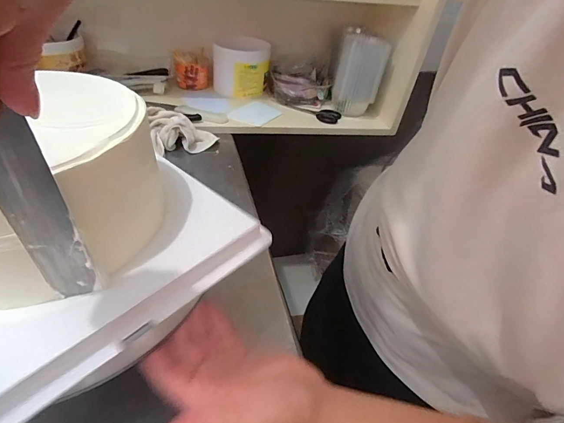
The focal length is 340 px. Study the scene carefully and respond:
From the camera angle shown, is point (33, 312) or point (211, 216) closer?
point (33, 312)

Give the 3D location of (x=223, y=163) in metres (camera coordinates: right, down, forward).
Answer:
(-0.116, -0.095, 0.661)

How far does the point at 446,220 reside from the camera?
26.2 cm

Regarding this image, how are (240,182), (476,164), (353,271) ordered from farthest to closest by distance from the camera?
(240,182)
(353,271)
(476,164)

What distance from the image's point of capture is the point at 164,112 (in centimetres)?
67.5

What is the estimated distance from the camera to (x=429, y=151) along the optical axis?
29.8cm

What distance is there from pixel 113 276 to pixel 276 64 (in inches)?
32.11

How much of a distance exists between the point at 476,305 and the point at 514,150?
13.1cm

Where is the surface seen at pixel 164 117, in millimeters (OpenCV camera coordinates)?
(-240, -192, 675)

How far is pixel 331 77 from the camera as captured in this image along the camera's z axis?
2.911 ft

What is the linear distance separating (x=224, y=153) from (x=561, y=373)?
59.5 centimetres

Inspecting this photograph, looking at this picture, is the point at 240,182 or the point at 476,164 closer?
the point at 476,164

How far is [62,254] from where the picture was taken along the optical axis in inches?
7.92

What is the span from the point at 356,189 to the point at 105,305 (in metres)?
1.031

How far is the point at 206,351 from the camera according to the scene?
0.258 metres

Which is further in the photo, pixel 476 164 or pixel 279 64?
pixel 279 64

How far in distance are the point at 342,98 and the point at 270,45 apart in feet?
0.774

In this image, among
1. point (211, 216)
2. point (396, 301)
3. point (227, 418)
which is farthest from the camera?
point (396, 301)

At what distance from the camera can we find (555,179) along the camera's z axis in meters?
0.200

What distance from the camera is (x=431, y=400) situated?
15.84 inches

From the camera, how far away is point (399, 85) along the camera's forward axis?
0.797 m

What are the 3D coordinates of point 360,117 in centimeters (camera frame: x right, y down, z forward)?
(18.9, -23.3, 86.2)

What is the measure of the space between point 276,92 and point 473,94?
2.269 feet
